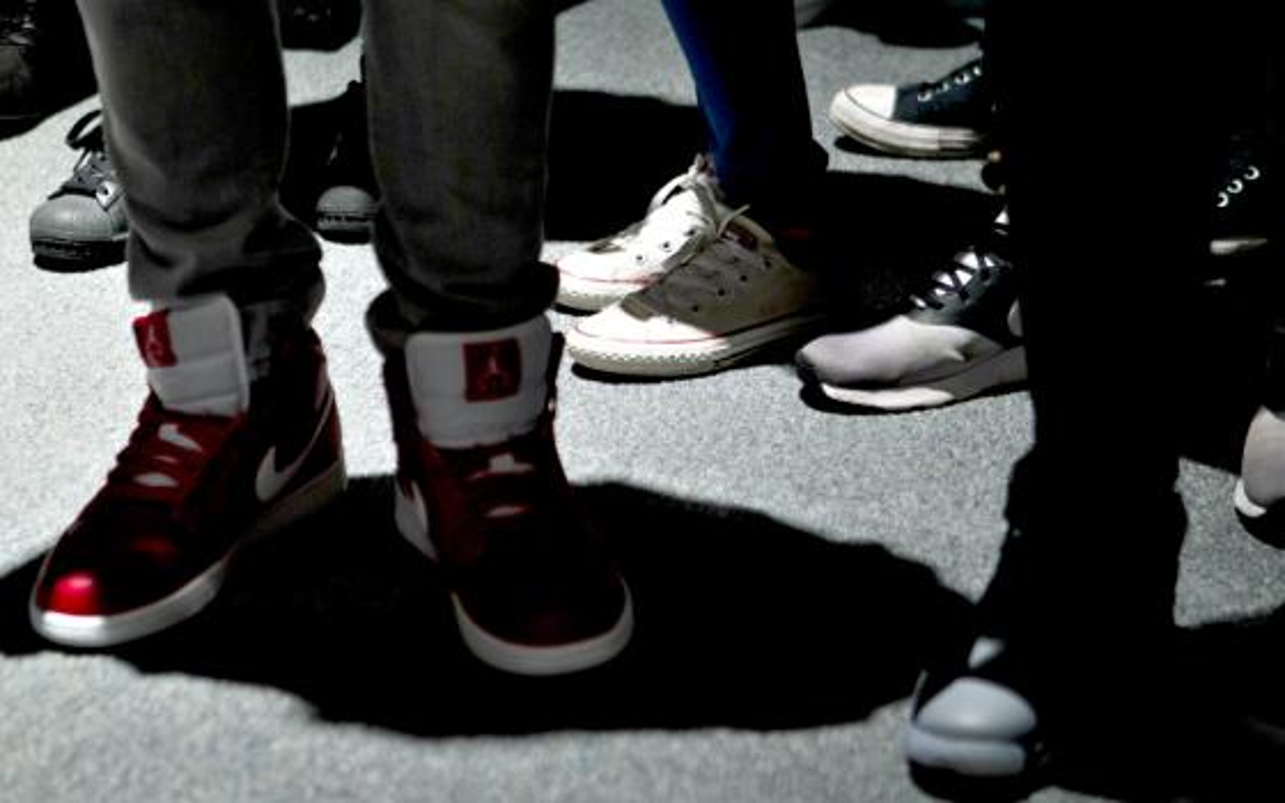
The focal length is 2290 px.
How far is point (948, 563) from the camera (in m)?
1.757
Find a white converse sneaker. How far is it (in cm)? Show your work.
Location: (703, 310)
Endpoints: (574, 359), (806, 271)
Apparent size = √((806 - 574)² + (359 - 271)²) = 248 px
Physical size ≈ 22.3 cm
Distance = focal length · physical size / apparent size = 2290 · 22.3 / 248 = 205.9 cm
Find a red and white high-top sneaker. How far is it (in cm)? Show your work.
Location: (503, 501)
Endpoints: (439, 336), (563, 671)
Apparent size = √((563 - 439)² + (671 - 336)²) = 357 px
Physical size ≈ 25.7 cm
Distance = focal length · physical size / apparent size = 2290 · 25.7 / 357 = 164.9 cm
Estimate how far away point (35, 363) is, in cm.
206.1
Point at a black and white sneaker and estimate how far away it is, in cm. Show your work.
Location: (932, 340)
Endpoints: (827, 395), (1015, 294)
Apparent size = √((1015 - 827)² + (395 - 294)²) = 213 px
Physical size ≈ 18.5 cm
Distance = focal length · physical size / apparent size = 2290 · 18.5 / 213 = 198.9 cm
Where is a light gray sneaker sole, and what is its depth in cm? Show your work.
Location: (939, 386)
Endpoints: (829, 398), (1024, 370)
Apparent size = √((1024 - 829)² + (398 - 370)²) = 197 px
Physical size ≈ 17.1 cm
Distance = focal length · physical size / apparent size = 2290 · 17.1 / 197 = 198.8 cm
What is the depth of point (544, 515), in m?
1.655
